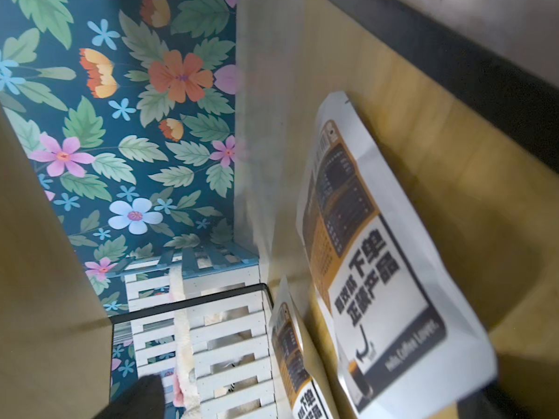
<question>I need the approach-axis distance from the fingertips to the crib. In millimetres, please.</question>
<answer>229 mm.</answer>
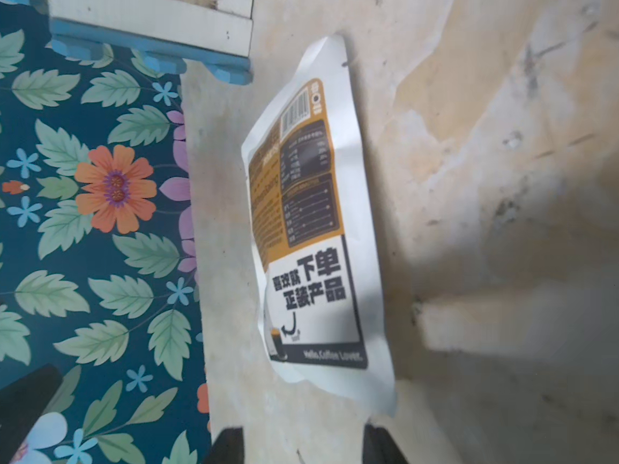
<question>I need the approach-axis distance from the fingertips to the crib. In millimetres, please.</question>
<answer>146 mm.</answer>
